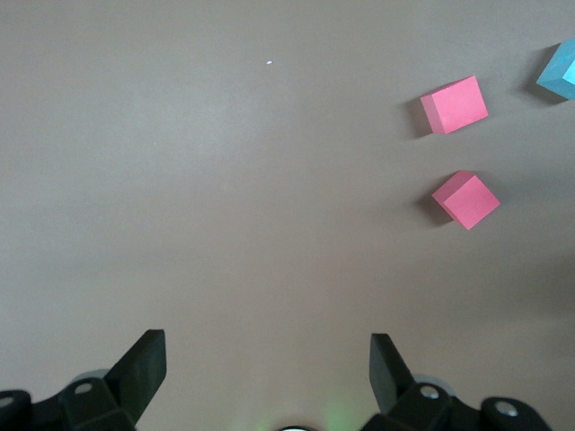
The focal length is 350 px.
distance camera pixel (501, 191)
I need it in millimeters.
Approx. 560 millimeters

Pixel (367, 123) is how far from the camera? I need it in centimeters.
Approx. 55.0 centimeters

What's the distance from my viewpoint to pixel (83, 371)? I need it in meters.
Approx. 0.720 meters

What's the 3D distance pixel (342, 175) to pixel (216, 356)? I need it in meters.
Approx. 0.428 meters

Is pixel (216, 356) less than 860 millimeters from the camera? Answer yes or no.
Yes

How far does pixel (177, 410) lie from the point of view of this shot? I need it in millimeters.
Approx. 725 millimeters

